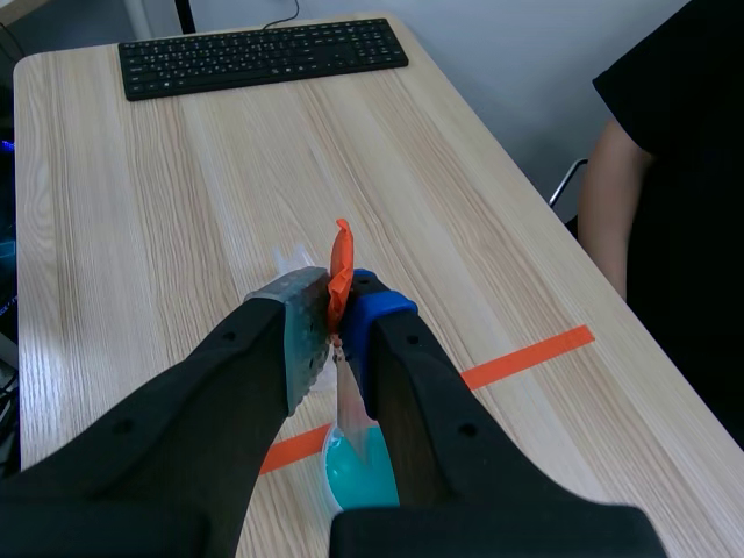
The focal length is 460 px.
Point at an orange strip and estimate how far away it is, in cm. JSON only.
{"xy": [291, 450], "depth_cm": 39.5}
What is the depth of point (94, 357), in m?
0.422
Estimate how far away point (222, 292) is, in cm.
47.4
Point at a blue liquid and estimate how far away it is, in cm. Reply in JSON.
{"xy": [360, 485], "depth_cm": 36.0}
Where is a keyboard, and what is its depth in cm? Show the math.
Position in the image: (221, 61)
Opposite edges: (122, 72), (398, 42)
Size in the image = √((398 - 122)² + (72 - 42)²) = 278 px
Real size ≈ 41.6 cm
Distance from the camera = focal length × real size / size in the image = 460 × 41.6 / 278 = 68.8 cm
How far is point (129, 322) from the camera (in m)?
0.445
